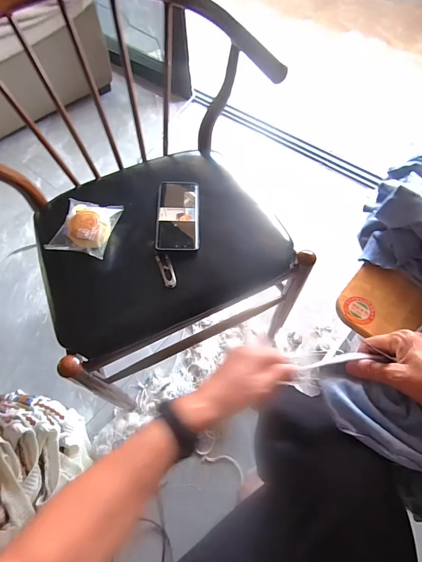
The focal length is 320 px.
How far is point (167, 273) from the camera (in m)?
0.556
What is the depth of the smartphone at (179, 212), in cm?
60.5
